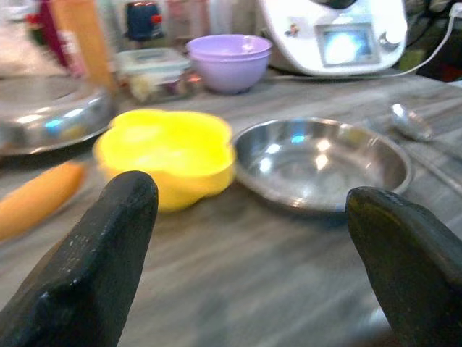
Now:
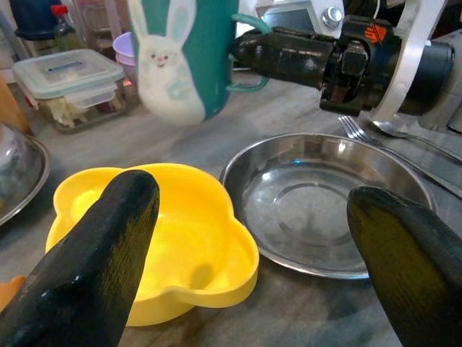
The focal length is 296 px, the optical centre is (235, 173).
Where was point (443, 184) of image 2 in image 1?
[445, 180]
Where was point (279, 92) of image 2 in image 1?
[321, 97]
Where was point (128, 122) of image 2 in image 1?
[186, 103]
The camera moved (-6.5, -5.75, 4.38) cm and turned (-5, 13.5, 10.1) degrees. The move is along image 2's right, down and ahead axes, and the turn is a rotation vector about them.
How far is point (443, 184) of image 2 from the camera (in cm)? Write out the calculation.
In image 1: (445, 180)
Lens distortion: small
Corrected for the turn = (445, 180) rotated by (5, -13.5, -10.1) degrees = (351, 128)
Parallax in x = 351 − 443 = -92 px
Pixels from centre = 351 − 235 = 116 px
Depth = (focal length × move right − pixels from centre × move ahead) / parallax = (296 × (-6.5) − 116 × 4.38) / (-92) = (-1924 − 508.08) / (-92) = -2432.08 / (-92) = 26.4 cm
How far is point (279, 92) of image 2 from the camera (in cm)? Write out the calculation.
In image 1: (321, 97)
Lens distortion: small
Corrected for the turn = (321, 97) rotated by (5, -13.5, -10.1) degrees = (234, 64)
Parallax in x = 234 − 279 = -45 px
Pixels from centre = 234 − 235 = -1 px
Depth = (focal length × move right − pixels from centre × move ahead) / parallax = (296 × (-6.5) − (-1) × 4.38) / (-45) = (-1924 − (-4.38)) / (-45) = -1919.62 / (-45) = 42.7 cm
